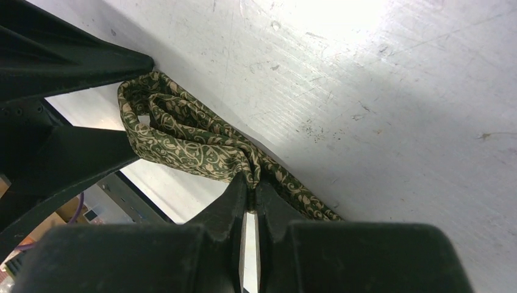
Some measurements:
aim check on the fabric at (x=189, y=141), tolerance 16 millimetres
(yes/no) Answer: No.
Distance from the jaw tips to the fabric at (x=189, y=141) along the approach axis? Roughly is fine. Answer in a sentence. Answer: The fingertips would come level with the fabric at (x=189, y=141) after a forward move of 1 centimetre.
